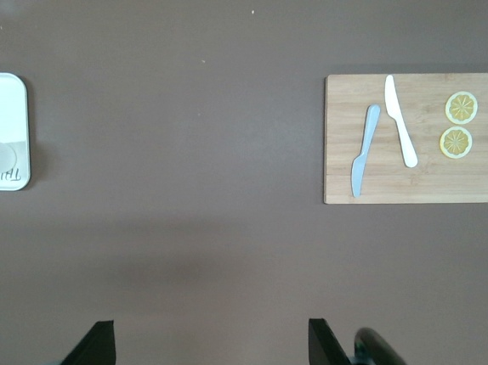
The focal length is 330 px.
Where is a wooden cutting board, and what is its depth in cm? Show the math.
Pixel: (441, 178)
Endpoints: (413, 74), (414, 202)
Apparent span = √((414 − 413)² + (202 − 74)²) = 128 px
True span ≈ 23.9 cm
Depth = focal length × true span ÷ apparent span = 330 × 23.9 ÷ 128 = 61.6 cm
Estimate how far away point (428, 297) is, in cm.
65.1
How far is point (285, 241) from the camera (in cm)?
64.4
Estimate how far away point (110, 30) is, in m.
0.610
